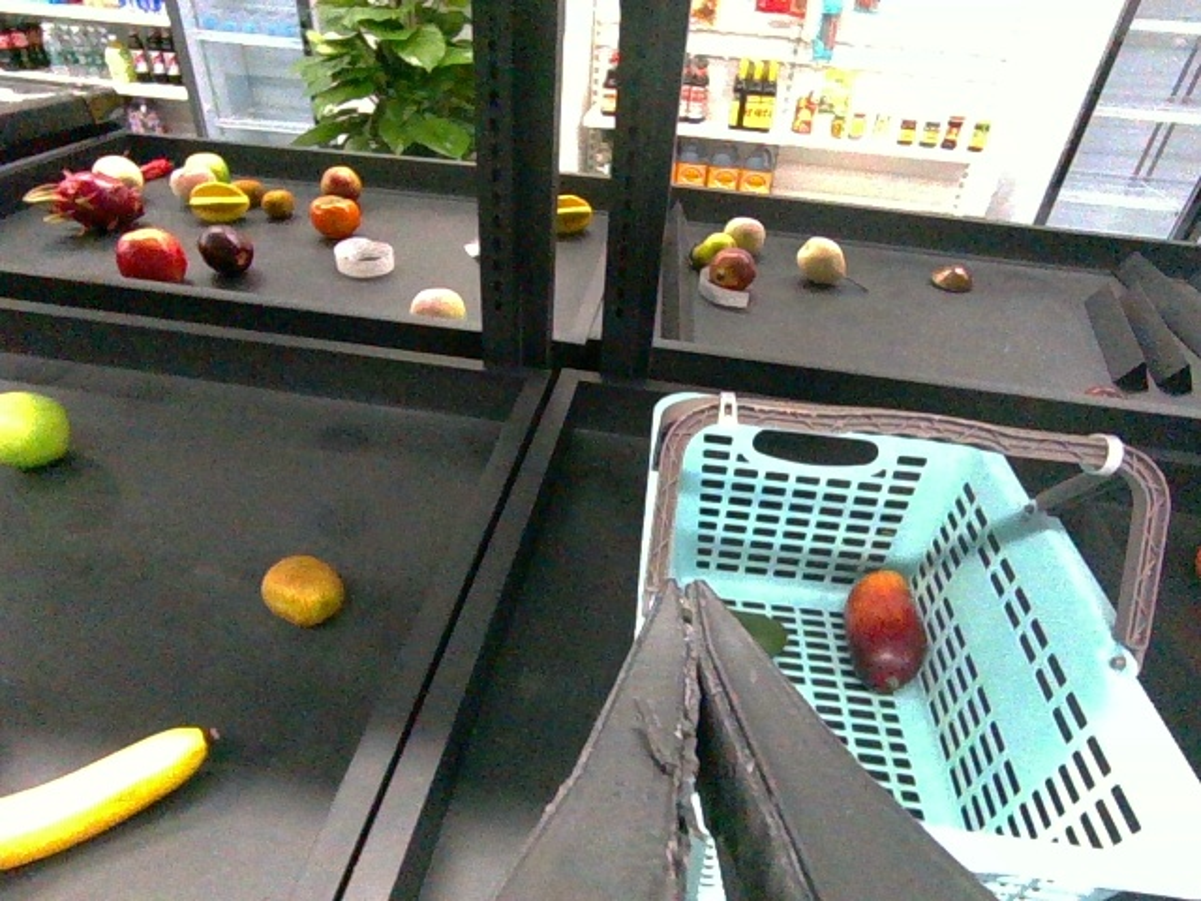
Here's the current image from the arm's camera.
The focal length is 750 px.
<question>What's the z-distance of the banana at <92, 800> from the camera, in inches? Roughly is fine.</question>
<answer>About 19 in</answer>
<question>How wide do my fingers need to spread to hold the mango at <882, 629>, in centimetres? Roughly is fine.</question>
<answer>About 6 cm</answer>
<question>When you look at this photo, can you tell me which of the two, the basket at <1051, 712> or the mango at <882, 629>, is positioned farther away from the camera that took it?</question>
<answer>The mango</answer>
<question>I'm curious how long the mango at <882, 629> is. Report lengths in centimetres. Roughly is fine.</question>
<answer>About 10 cm</answer>
